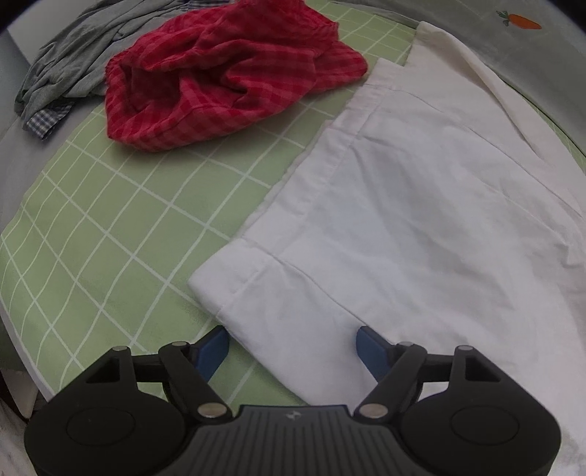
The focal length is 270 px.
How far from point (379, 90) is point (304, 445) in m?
0.281

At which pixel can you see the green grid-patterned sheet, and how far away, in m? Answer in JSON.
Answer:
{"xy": [121, 234], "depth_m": 0.173}

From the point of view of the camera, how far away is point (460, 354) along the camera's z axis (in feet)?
0.272

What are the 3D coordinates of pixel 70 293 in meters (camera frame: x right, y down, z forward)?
(-0.175, 0.023, 0.159)

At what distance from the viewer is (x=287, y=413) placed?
5.9 cm

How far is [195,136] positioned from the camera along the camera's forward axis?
0.180m

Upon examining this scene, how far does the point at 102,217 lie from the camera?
0.177m

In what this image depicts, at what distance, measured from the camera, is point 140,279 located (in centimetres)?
16.3

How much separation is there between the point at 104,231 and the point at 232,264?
4.53 inches

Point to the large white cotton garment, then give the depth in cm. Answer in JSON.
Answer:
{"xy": [421, 220], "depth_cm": 17.6}

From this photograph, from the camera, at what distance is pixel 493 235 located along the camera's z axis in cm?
16.9

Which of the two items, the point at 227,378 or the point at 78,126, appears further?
the point at 78,126

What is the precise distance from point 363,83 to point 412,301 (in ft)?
0.694

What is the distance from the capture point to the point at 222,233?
17.3cm

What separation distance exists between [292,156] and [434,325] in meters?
0.152

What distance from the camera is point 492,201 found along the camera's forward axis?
0.185 m

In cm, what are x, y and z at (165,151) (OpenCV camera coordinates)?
(-10.6, -9.2, 19.4)

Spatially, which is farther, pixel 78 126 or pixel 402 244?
pixel 78 126
